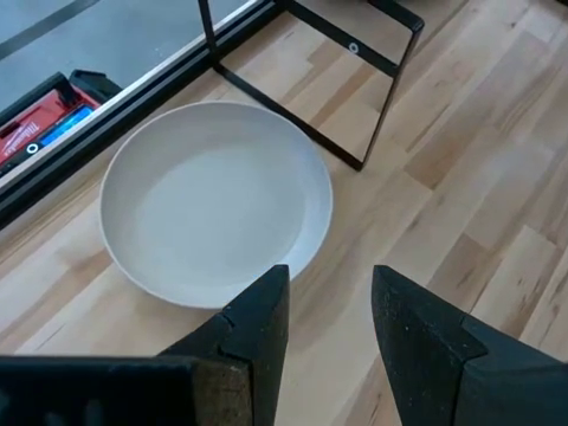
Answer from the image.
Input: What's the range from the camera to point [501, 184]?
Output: Maybe 0.387 m.
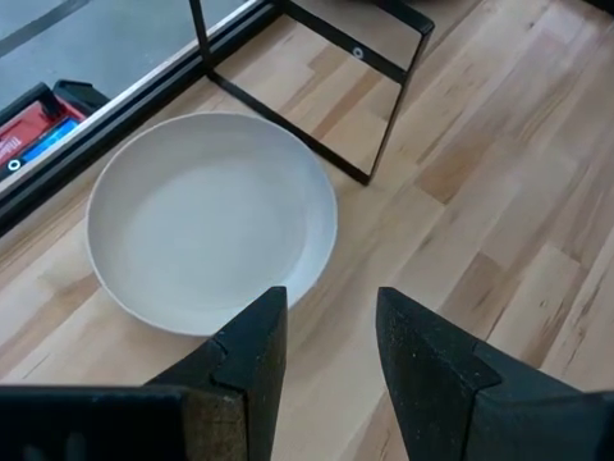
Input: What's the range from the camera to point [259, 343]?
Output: Maybe 0.072 m.
